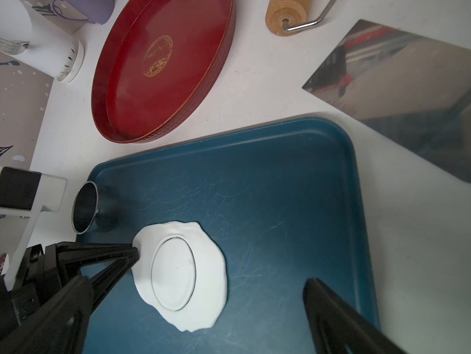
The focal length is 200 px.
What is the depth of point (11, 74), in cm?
58.5
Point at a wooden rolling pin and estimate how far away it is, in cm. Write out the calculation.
Pixel: (282, 14)
Endpoints: (265, 17), (307, 17)
Size in the image = 307 - 265 = 42 px
Real size ≈ 3.9 cm
Distance = focal length × real size / size in the image = 200 × 3.9 / 42 = 18.6 cm
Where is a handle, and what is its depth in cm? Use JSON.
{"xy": [88, 20], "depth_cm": 49.0}
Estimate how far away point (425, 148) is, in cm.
13.9
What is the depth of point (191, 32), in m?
0.30
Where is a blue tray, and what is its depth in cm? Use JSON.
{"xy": [267, 186], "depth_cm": 18.8}
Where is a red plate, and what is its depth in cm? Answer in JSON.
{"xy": [164, 52], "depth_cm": 32.4}
